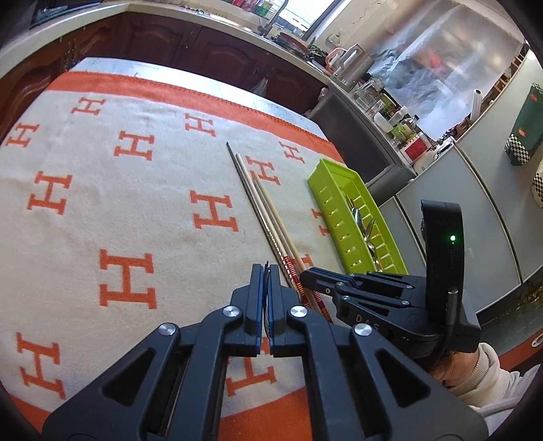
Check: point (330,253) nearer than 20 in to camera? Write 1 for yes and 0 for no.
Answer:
1
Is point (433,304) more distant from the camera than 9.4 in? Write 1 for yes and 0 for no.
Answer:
0
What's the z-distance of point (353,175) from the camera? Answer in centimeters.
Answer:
38 cm.
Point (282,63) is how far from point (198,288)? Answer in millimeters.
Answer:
1039 mm.
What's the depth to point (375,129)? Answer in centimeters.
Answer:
73 cm.
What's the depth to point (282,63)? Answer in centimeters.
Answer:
82 cm.
